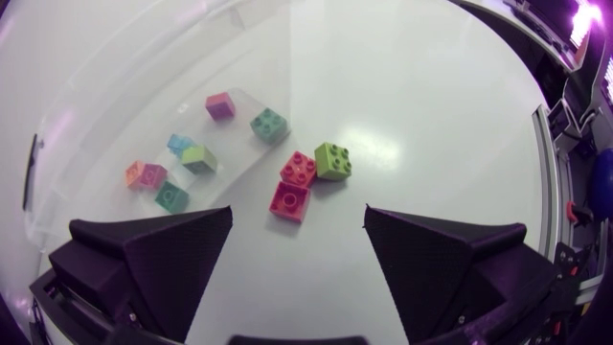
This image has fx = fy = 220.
Query: How far is it from the lime brick near (333, 160) over to the red bricks near (290, 200)?
Result: Approx. 5.8cm
Query: How far should the jaws open to grab the lime brick?
Result: Approx. 3.5cm
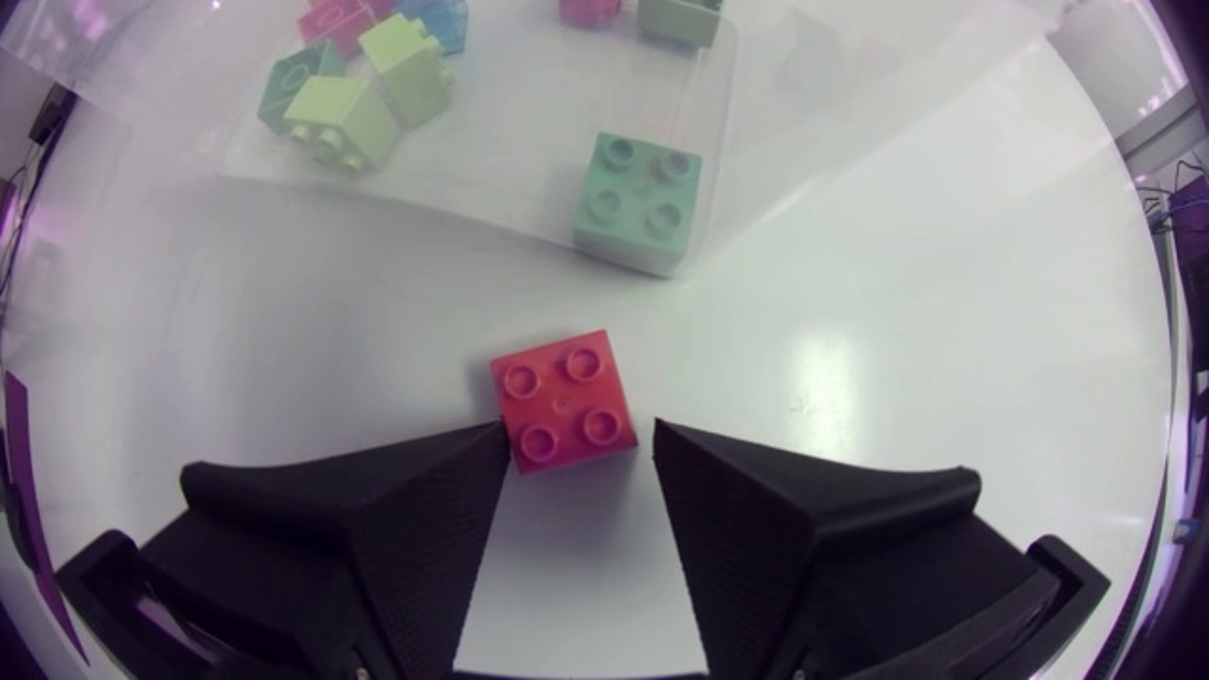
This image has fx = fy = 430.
Query: How far should the jaws open to grab the small red four-stud duplo brick?
Result: Approx. 3.3cm
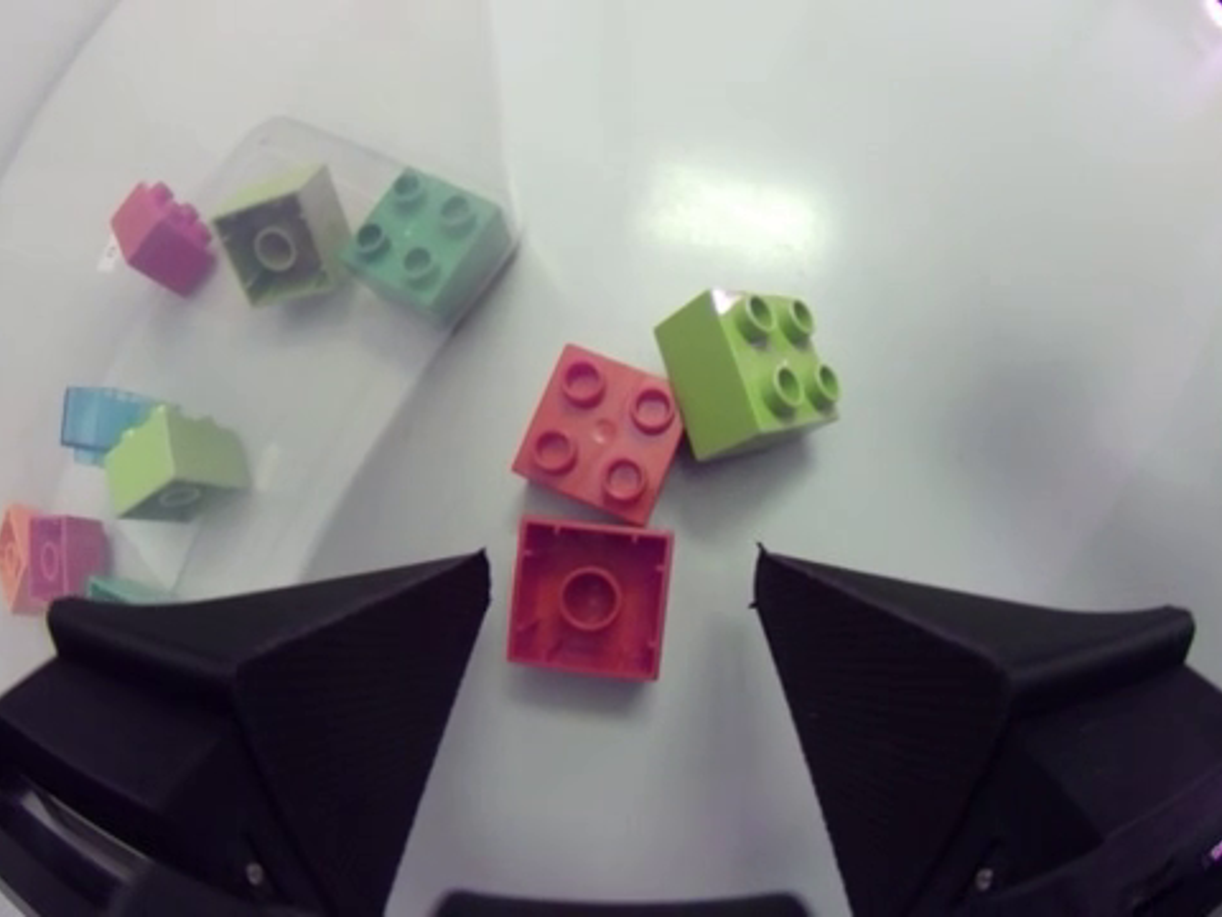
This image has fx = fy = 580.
Query: How far should the jaws open to grab the coral square brick near (599, 434)?
Result: Approx. 3.2cm
